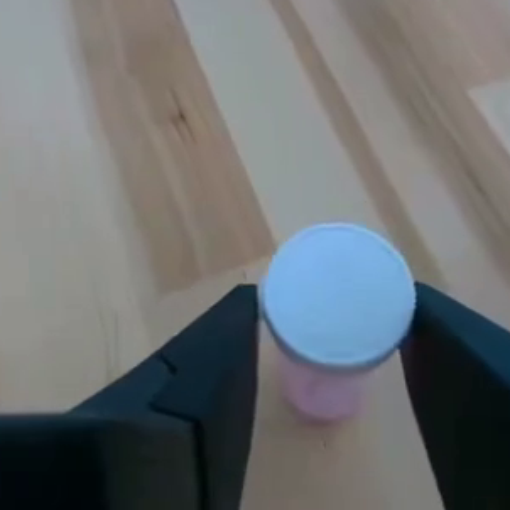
How far does the white cap located at (335, 296) lie from the point of view of this shot? About 10 cm.
Can you tell whether the white cap located at (335, 296) is broader than 4.1 cm? No.
